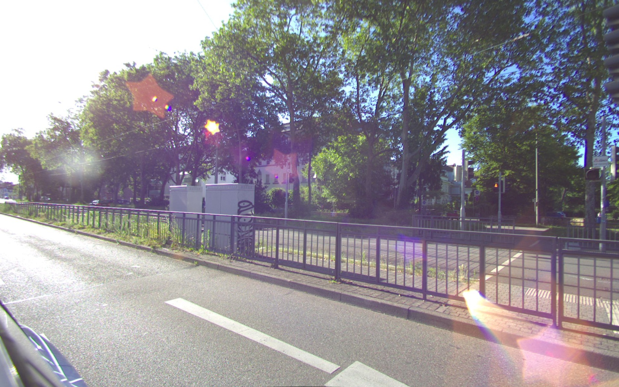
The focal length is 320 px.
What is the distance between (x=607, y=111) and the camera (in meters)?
20.2

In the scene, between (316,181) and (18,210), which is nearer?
(18,210)

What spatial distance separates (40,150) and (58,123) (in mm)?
6003

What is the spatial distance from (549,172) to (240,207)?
48.9 m

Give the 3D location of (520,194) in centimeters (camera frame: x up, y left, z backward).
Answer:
(-22, -2522, -3751)

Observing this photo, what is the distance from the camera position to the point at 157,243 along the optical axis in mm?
9083

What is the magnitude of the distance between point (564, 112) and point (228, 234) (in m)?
20.6

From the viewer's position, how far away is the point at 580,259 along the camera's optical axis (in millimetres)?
8633

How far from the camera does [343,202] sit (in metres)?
46.0

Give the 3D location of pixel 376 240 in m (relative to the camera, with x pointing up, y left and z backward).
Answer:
(-1.78, -2.70, -12.18)

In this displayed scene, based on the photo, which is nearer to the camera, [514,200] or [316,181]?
[514,200]

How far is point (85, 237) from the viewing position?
38.3 feet

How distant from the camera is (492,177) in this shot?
126 feet

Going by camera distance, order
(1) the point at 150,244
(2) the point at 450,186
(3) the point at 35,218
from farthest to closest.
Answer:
(2) the point at 450,186 → (3) the point at 35,218 → (1) the point at 150,244

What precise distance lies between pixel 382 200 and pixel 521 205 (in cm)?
1732

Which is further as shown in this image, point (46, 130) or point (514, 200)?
point (46, 130)

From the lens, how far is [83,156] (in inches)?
2666

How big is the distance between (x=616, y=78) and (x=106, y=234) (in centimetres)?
1343

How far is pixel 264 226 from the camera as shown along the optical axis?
642 cm

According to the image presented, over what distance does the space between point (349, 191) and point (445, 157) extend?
18.2m

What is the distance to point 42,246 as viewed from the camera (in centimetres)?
949

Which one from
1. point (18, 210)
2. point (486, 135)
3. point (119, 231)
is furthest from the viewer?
point (486, 135)

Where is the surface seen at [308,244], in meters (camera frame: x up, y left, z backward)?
(-1.65, -0.12, -10.49)
